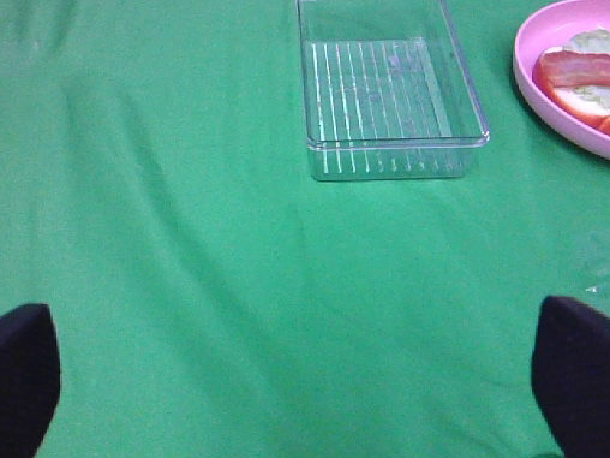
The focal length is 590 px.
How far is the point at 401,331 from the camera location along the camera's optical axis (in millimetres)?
390

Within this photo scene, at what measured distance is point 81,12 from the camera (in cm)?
57.2

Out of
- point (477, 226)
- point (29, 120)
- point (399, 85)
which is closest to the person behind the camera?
point (477, 226)

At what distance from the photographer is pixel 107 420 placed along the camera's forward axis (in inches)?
13.90

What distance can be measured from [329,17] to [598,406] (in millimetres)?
501

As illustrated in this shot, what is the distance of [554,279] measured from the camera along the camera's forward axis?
416 millimetres

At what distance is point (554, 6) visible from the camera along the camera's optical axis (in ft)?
1.795

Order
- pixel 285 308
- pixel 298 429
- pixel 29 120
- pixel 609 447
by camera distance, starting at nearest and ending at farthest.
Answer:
pixel 609 447 < pixel 298 429 < pixel 285 308 < pixel 29 120

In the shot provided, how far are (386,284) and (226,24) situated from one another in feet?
1.036

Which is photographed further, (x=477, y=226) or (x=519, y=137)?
(x=519, y=137)

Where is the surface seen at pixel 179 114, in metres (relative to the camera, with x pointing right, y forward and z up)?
(-0.106, 0.496, 0.097)

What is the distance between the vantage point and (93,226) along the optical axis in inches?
16.82

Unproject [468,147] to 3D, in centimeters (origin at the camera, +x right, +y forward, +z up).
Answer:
(12.0, 43.2, 6.0)

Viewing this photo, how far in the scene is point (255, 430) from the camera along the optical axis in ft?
1.156

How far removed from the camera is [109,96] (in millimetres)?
505

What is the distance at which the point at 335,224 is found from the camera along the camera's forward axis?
437 millimetres

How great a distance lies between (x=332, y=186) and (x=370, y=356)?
13.7 centimetres

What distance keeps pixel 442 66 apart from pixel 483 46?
0.070 m

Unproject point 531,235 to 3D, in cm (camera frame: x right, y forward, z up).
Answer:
(16.4, 43.6, -0.4)

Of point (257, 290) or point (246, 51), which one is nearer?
point (257, 290)

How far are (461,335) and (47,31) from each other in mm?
460

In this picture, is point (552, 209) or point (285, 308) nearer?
point (285, 308)

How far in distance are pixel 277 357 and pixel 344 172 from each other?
153 mm
